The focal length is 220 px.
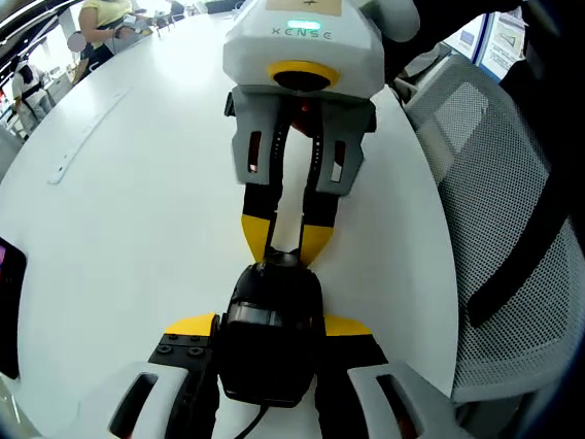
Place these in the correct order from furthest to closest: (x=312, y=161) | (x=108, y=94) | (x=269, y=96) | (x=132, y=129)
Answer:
(x=108, y=94) → (x=132, y=129) → (x=312, y=161) → (x=269, y=96)

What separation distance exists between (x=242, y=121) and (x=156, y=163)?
0.178m

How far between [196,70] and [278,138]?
41.6 cm

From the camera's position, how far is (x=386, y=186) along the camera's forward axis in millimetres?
236

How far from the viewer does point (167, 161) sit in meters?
0.236

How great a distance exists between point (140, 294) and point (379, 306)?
0.727 ft

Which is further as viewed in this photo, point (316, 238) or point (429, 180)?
point (429, 180)

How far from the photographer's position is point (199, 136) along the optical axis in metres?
0.258

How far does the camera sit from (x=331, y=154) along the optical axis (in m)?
0.132

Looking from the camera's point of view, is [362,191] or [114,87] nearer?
[362,191]

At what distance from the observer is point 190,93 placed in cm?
31.7

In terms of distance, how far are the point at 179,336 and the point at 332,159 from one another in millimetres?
130

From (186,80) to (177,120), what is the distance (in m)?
0.155

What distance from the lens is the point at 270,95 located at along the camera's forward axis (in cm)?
11.9

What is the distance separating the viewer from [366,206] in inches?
8.72

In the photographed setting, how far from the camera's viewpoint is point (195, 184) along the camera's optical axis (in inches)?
8.71

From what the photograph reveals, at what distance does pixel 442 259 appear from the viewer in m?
0.198

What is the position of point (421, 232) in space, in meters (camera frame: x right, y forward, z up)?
(0.144, 0.212, -0.014)

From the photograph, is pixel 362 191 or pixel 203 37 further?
pixel 203 37

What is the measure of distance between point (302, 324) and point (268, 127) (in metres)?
0.113

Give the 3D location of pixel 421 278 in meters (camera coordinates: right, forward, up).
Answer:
(0.132, 0.188, -0.060)

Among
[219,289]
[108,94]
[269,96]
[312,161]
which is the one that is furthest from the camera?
[108,94]

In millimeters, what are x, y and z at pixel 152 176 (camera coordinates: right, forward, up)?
(-169, 224, 52)
